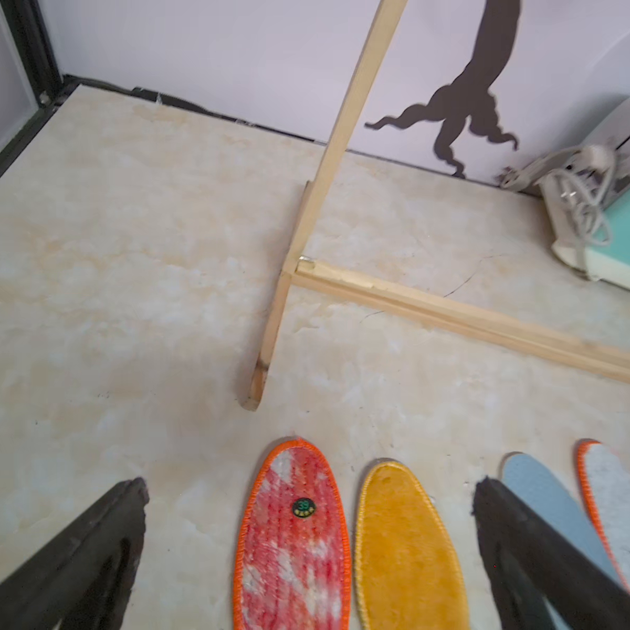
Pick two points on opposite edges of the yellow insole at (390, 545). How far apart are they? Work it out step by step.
Physical size ≈ 7.4 cm
Opposite edges: (356, 545), (452, 545)
Size in the image = 452 - 356 = 96 px
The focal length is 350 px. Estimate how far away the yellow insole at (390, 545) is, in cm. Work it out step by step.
Distance from the camera = focal length * physical size / size in the image = 350 * 7.4 / 96 = 27.0 cm
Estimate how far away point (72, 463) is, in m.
0.245
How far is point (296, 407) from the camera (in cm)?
30.1
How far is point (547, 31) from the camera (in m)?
0.457
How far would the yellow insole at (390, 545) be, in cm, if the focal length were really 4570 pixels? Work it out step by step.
Distance from the camera = focal length * physical size / size in the image = 4570 * 7.4 / 96 = 352.3 cm
